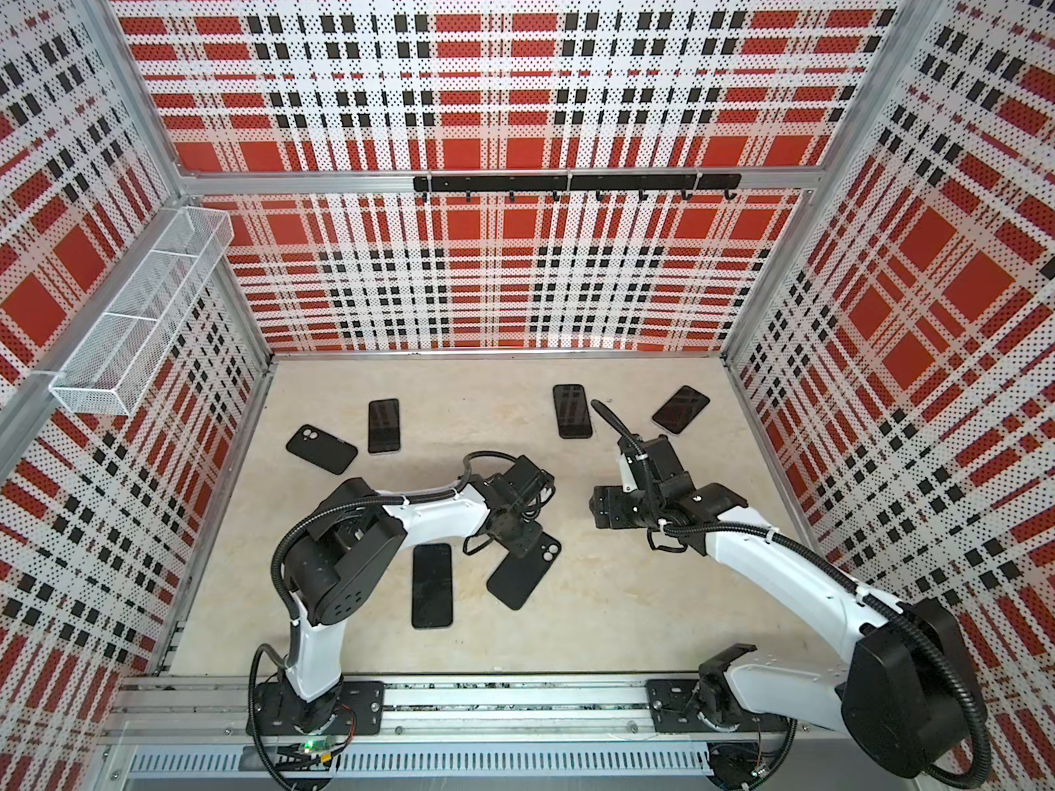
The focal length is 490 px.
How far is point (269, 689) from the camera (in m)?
0.759
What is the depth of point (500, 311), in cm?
120.6
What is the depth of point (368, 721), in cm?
73.2
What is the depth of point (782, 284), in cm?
107.0
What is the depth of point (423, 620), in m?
0.825
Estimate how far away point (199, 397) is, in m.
1.002
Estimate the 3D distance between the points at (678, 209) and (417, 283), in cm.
57.2
